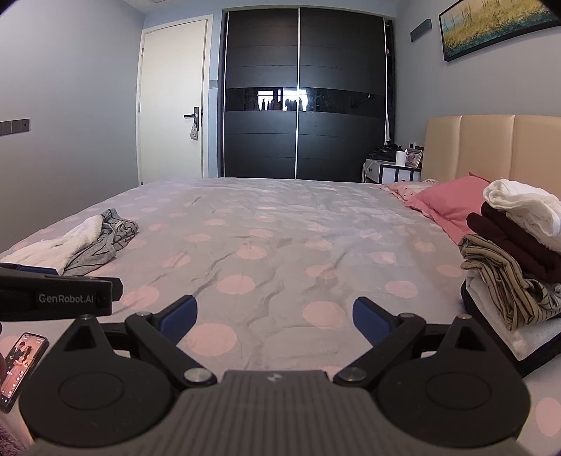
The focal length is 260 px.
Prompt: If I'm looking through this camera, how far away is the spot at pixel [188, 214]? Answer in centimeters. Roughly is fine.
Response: 90 centimeters.

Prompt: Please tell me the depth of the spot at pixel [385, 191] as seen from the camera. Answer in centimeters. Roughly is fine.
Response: 143 centimeters.

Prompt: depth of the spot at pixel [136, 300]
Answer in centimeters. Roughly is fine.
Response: 41 centimeters.

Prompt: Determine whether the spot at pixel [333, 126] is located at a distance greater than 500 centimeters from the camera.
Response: No.

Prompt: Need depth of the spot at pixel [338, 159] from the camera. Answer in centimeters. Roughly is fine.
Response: 246 centimeters.

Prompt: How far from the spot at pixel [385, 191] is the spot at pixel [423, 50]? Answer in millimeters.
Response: 1378 millimeters.

